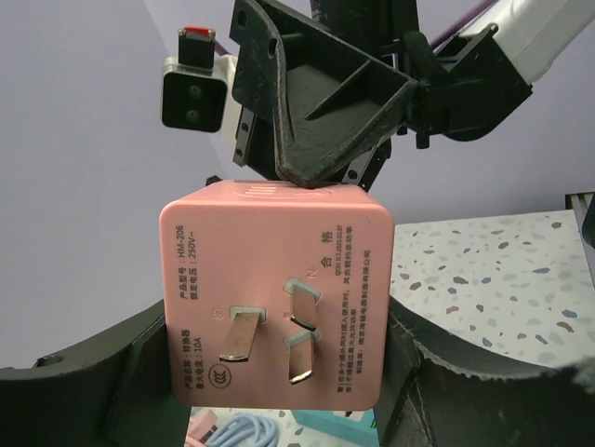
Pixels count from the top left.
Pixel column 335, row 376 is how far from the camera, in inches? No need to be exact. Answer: 4 in
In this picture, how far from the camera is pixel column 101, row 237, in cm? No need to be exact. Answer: 67 cm
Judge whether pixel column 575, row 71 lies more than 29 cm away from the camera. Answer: Yes
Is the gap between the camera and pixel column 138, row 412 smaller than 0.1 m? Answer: Yes
